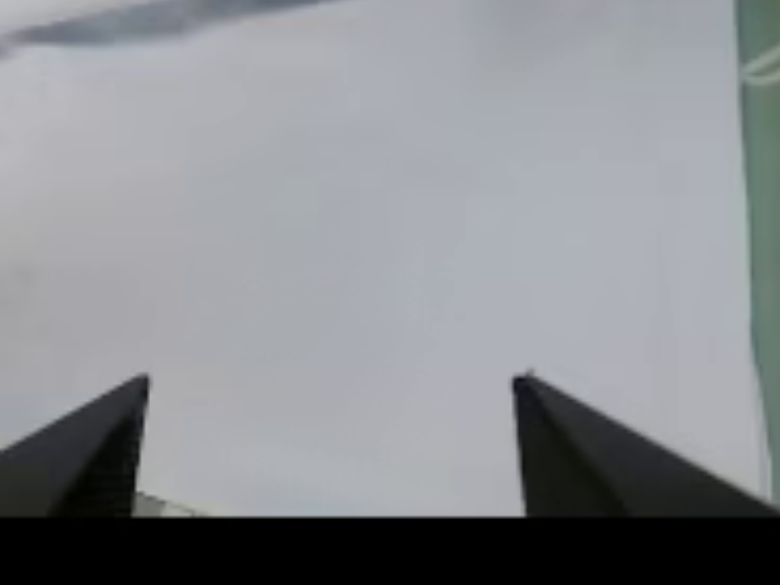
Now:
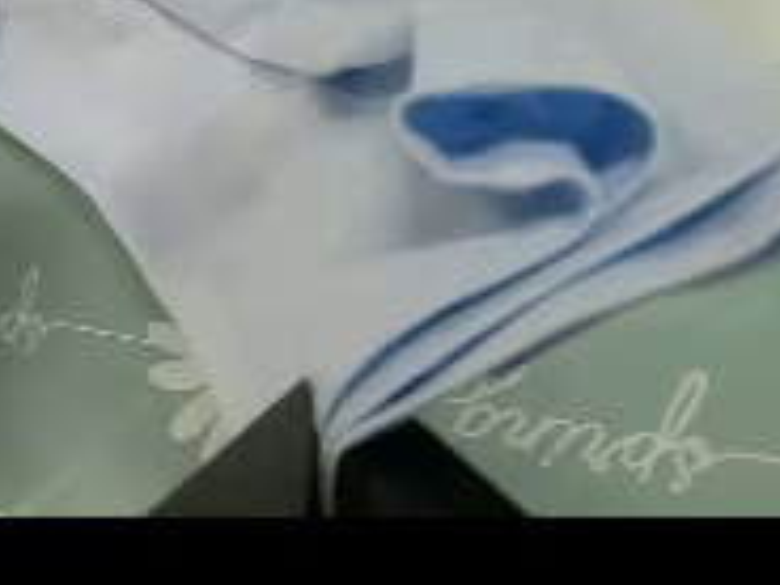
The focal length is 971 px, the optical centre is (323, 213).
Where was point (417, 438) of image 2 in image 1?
on the gripper
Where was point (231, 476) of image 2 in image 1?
on the gripper
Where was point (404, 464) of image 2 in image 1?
on the gripper
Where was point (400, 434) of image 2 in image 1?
on the gripper
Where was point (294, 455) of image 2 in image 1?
on the gripper
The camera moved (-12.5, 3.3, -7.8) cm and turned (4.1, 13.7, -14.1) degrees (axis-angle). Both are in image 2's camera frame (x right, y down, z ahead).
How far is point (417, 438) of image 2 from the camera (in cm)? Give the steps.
Same point in image 1: it moves with the camera, so can't triangulate
Depth ≈ 16.2 cm
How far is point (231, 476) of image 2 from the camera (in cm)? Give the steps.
Same point in image 1: it moves with the camera, so can't triangulate
Depth ≈ 14.3 cm
